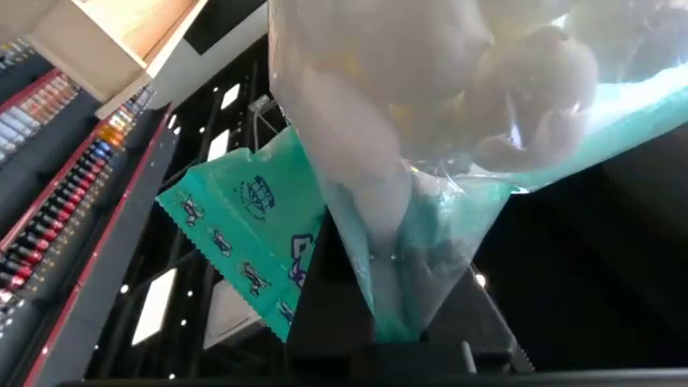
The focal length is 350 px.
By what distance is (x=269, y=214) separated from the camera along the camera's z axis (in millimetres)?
120

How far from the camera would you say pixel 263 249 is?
0.392 ft

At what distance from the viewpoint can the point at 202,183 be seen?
12.2 centimetres

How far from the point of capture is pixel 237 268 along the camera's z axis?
0.126 meters

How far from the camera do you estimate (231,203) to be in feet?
0.397

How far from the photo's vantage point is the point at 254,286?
124 millimetres

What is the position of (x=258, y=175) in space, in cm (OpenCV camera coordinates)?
(-3.0, -0.6, 12.3)

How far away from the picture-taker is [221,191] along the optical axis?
12.2cm

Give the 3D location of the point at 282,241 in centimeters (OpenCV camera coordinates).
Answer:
(-2.1, 1.6, 11.9)

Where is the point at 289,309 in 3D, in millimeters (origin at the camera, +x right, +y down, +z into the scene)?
(-19, 40, 120)

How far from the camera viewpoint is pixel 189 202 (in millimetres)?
125

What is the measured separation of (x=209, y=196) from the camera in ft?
0.401
